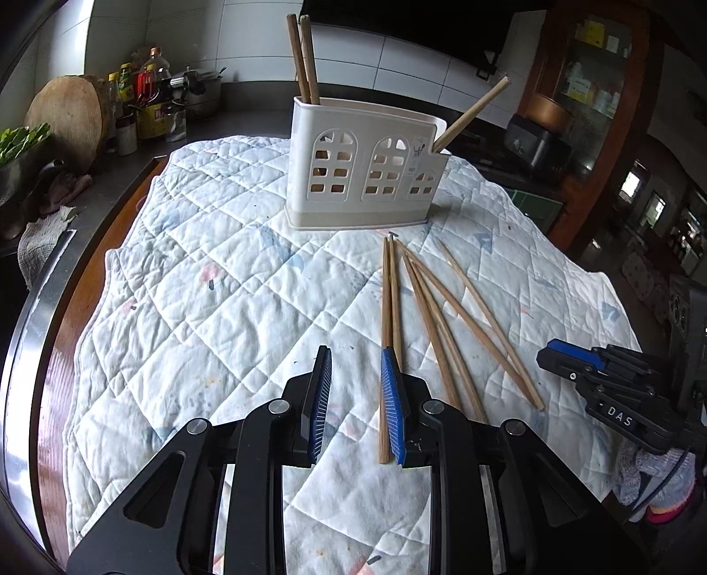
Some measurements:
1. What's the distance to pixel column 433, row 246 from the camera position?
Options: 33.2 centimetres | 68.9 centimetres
33.2 centimetres
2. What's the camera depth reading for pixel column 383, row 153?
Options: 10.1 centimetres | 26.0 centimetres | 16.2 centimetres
26.0 centimetres
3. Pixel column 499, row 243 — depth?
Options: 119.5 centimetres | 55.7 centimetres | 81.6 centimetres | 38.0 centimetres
38.0 centimetres
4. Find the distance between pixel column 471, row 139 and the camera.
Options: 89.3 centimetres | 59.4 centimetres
89.3 centimetres
